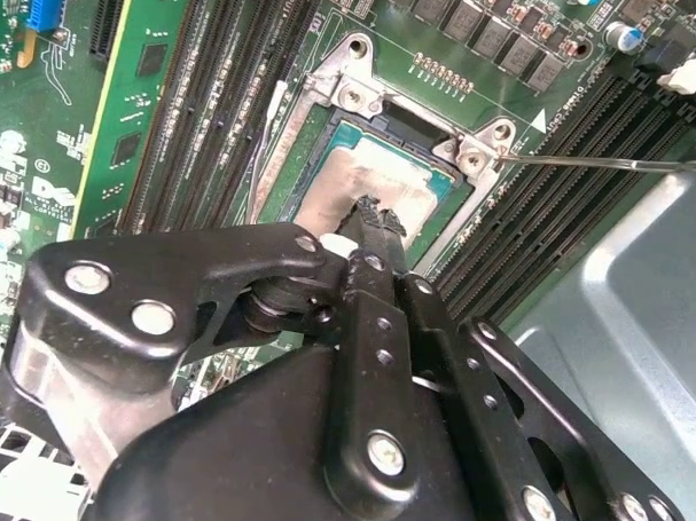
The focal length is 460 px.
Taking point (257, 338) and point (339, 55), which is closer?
point (257, 338)

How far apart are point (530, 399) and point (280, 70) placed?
117 millimetres

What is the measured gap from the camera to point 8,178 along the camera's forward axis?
0.16m

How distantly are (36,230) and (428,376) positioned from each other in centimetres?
16.6

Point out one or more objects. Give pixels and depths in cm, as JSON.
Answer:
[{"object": "thin locking lever", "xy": [616, 164], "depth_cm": 11.3}, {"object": "cpu", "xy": [364, 175], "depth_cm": 15.7}]

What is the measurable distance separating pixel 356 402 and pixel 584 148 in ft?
0.44

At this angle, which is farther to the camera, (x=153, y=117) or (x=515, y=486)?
(x=153, y=117)

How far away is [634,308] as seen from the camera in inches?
6.36

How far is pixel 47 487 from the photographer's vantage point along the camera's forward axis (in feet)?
0.75

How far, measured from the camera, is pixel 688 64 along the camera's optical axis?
0.13m

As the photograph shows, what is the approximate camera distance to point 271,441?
62mm

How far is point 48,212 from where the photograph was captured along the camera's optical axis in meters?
0.17

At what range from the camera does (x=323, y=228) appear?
170mm

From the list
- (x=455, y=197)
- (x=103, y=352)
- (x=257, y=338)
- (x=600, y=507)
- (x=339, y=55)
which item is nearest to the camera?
(x=103, y=352)

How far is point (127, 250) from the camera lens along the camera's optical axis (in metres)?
0.08

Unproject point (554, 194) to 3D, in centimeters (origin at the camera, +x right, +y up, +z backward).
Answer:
(7.5, 2.4, -16.6)

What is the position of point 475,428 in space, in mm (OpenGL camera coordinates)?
(22, -29, -77)
